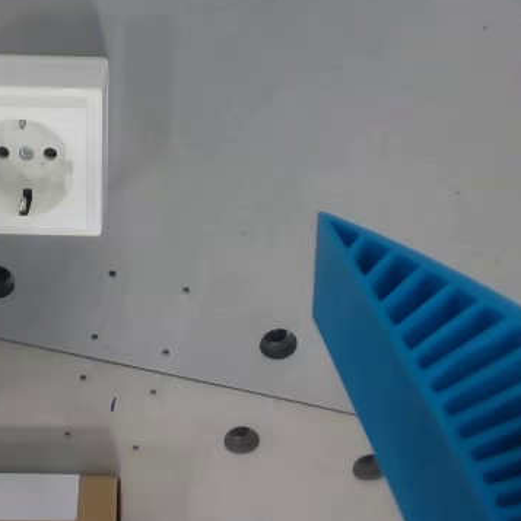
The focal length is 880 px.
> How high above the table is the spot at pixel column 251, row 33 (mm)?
0 mm
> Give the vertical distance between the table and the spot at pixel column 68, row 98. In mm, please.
44 mm
